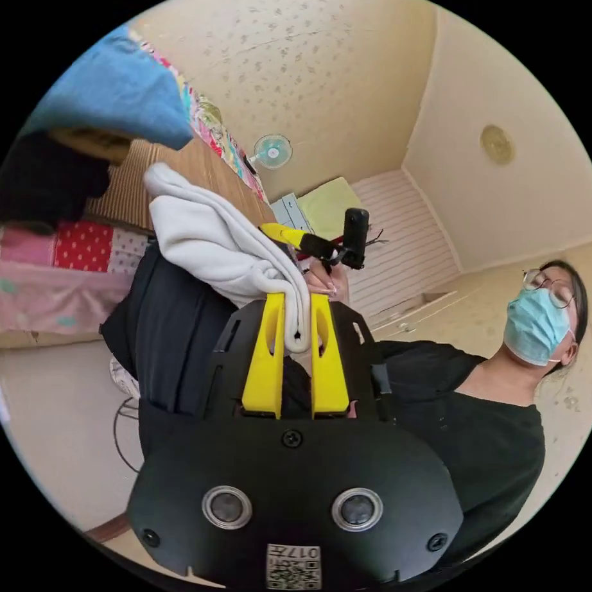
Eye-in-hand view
Depth-wise, of the surface at <416, 153> and the surface at <428, 194>, the nearer is the surface at <416, 153>.
The distance between the lens and the surface at <321, 162> is 10.9 feet.
The Euclidean distance from the surface at <428, 194> to the surface at <321, 162> measures 9.8 feet.
Looking through the camera, the surface at <381, 265> is about 14.7 feet away.
Measured in 3D, the distance from the surface at <399, 306> to the surface at <440, 244> is 7.0 feet.
